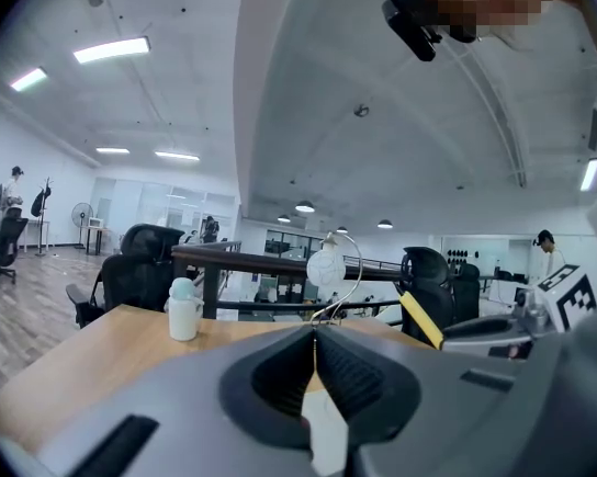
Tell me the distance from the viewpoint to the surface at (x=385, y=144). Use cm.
265 centimeters
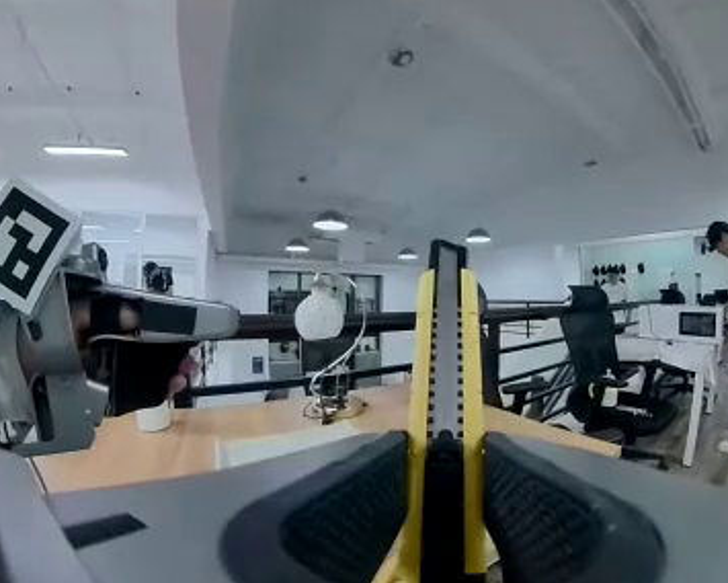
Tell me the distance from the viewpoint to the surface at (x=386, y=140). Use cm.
381 centimeters
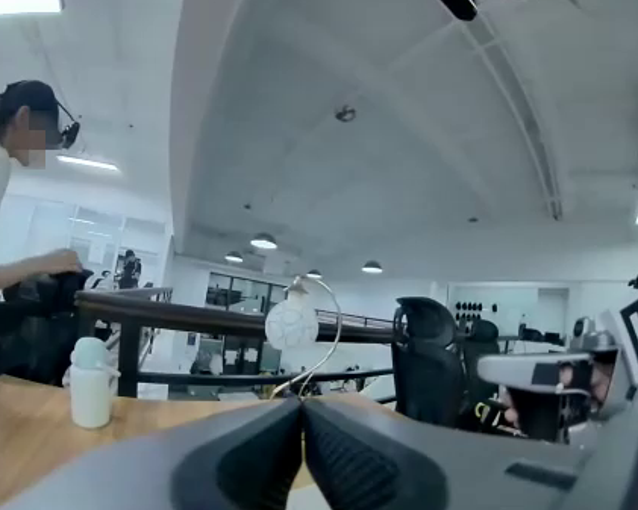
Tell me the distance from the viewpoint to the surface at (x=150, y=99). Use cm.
234 centimeters
